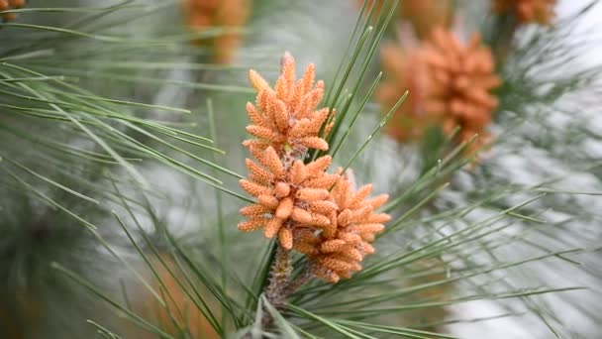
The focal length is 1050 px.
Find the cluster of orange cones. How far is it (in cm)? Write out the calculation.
Location: (302, 184)
Opposite edges: (254, 71), (340, 278)
Size in pixels = √((340 - 254)² + (278 - 71)²) = 224 px
Physical size ≈ 8.0 cm
Distance from the camera = focal length × physical size / size in pixels = 1050 × 8.0 / 224 = 37.5 cm
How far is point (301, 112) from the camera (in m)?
0.38
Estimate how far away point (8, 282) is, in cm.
55.8
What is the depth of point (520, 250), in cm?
56.0
